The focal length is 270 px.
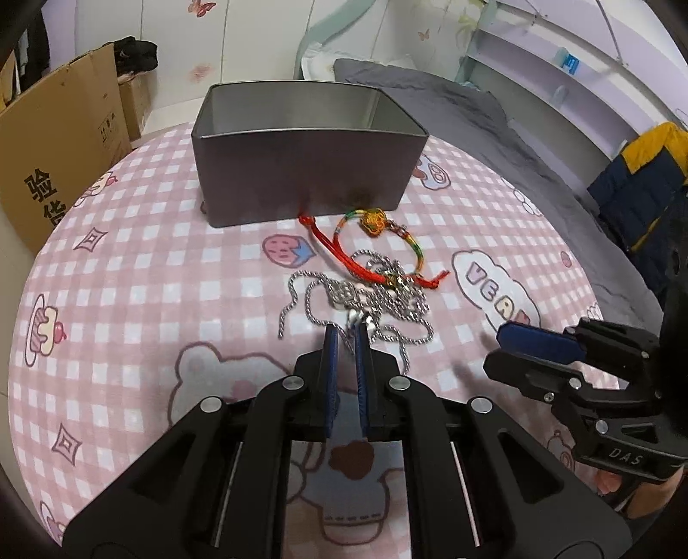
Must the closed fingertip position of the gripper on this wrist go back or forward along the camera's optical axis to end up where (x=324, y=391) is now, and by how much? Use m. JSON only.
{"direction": "back", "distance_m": 0.052}

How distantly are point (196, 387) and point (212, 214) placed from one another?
10.2cm

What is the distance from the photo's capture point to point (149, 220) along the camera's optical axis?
147 mm

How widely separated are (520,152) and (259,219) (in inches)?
47.89

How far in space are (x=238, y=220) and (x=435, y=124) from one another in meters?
0.931

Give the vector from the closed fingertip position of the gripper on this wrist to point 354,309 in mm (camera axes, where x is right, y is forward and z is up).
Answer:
(5, 14, 10)

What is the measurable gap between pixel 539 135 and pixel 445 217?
1555mm

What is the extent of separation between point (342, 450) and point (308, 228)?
0.433 feet

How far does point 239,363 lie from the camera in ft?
0.376

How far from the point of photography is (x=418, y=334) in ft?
0.471

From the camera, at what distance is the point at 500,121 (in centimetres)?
115.1

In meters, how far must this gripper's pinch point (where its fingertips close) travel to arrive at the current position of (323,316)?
0.016

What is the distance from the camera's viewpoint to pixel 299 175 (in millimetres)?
146

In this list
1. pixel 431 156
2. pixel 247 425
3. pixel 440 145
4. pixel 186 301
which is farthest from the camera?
pixel 440 145

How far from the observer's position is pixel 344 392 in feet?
0.386

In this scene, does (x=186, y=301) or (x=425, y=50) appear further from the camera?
(x=425, y=50)

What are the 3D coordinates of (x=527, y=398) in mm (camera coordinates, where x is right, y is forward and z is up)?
(120, 128, -88)

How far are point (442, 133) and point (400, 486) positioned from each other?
968mm

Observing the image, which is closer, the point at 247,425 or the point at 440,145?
the point at 247,425

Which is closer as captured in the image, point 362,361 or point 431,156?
point 362,361

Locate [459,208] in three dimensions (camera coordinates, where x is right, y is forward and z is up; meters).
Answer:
(0.104, 0.223, 0.051)

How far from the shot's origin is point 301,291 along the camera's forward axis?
5.69 inches

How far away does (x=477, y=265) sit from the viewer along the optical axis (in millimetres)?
186

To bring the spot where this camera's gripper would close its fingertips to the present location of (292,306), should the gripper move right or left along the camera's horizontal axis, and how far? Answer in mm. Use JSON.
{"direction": "left", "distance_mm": 28}

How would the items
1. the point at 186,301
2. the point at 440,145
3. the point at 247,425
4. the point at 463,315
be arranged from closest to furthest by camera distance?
the point at 247,425
the point at 186,301
the point at 463,315
the point at 440,145

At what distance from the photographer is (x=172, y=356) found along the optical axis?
10.7 centimetres

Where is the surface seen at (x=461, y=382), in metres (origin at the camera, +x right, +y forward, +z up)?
(0.065, 0.130, -0.067)
